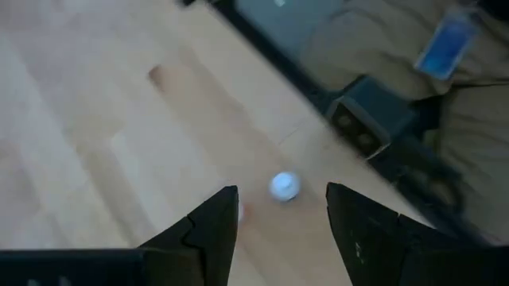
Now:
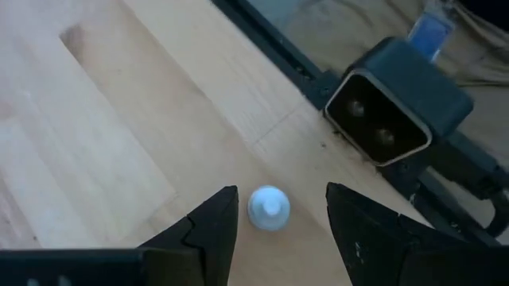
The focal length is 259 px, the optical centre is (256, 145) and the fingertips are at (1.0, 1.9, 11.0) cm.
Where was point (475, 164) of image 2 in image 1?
[424, 158]
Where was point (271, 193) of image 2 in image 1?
[288, 176]
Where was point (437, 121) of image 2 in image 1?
[391, 130]
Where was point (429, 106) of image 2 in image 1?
[387, 120]
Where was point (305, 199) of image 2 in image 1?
[313, 181]
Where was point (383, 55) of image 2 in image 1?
[356, 89]
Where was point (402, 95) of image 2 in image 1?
[369, 114]
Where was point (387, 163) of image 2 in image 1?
[370, 157]
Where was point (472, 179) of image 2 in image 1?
[427, 169]
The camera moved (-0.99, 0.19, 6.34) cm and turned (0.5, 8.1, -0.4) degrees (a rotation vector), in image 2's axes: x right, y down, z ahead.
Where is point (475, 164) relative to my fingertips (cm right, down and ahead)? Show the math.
Same point in image 1: (424, 158)
Lens distortion: small
Without the rotation = (424, 158) rotated by (-0.5, -8.1, 0.4) degrees = (376, 160)
Shift in x = 376 - 475 = -99 px
Pixels from centre = 376 - 256 = 120 px
Depth = (focal length × move right - pixels from centre × move ahead) / shift = (259 × (-0.99) - 120 × 6.34) / (-99) = (-256.41 - 760.8) / (-99) = -1017.21 / (-99) = 10.3 cm
Right of the camera = (x - centre x) × depth / focal length = (475 - 256) × 10.3 / 259 = 8.7 cm
Down from the camera = (y - centre y) × depth / focal length = (164 - 145) × 10.3 / 259 = 0.8 cm
Offset = (right, down, depth) - fingertips = (8.7, 0.8, 10.3) - (1.0, 1.9, 11.0) = (7.7, -1.1, -0.7) cm
Would closing now pinch that exact spot? no
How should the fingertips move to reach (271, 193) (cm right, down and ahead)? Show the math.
Same point in image 1: (288, 176)
Lens distortion: small
Without the rotation = (288, 176) rotated by (-0.5, -8.1, 0.4) degrees = (251, 178)
Shift in x = 251 - 271 = -20 px
Pixels from centre = 251 - 256 = -5 px
Depth = (focal length × move right - pixels from centre × move ahead) / shift = (259 × (-0.99) - (-5) × 6.34) / (-20) = (-256.41 - (-31.7)) / (-20) = -224.71 / (-20) = 11.2 cm
Right of the camera = (x - centre x) × depth / focal length = (271 - 256) × 11.2 / 259 = 0.6 cm
Down from the camera = (y - centre y) × depth / focal length = (193 - 145) × 11.2 / 259 = 2.1 cm
Offset = (right, down, depth) - fingertips = (0.6, 2.1, 11.2) - (1.0, 1.9, 11.0) = (-0.4, 0.2, 0.2) cm
Would closing now pinch that exact spot? yes
